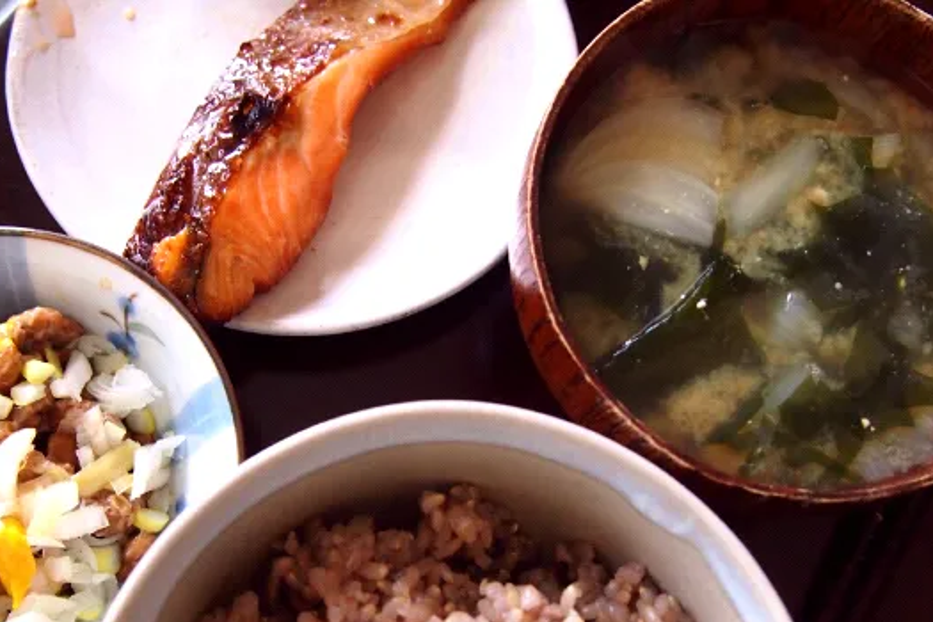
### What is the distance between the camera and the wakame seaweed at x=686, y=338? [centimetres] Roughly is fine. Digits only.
39

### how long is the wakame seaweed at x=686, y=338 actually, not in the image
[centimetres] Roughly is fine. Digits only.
4

